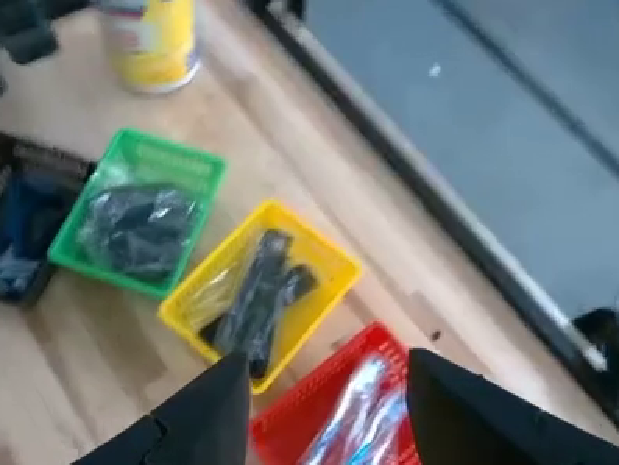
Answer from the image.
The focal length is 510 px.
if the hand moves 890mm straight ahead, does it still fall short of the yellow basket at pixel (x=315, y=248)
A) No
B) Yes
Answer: A
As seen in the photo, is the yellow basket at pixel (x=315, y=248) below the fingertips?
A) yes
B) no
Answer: B
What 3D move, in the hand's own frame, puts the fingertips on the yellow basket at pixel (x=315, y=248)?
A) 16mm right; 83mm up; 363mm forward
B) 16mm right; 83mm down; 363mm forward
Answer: B
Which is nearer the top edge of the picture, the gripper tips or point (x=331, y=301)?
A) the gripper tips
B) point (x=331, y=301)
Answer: B
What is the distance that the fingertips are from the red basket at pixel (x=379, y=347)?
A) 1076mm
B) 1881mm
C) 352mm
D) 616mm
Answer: C
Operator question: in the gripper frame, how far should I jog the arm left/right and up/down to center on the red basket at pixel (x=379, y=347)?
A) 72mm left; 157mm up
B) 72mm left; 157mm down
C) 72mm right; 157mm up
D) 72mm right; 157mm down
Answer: D
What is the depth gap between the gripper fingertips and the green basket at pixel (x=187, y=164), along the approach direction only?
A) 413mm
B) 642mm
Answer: A
